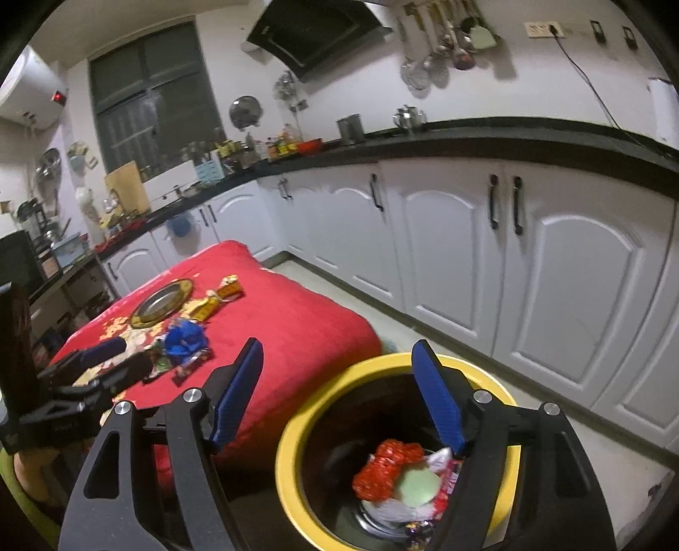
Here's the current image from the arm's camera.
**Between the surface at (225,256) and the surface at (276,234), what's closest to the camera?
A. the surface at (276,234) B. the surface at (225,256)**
B.

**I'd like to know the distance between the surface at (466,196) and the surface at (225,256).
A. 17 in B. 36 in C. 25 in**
C.

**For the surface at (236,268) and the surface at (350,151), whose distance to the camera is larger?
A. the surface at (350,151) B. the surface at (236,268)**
A.

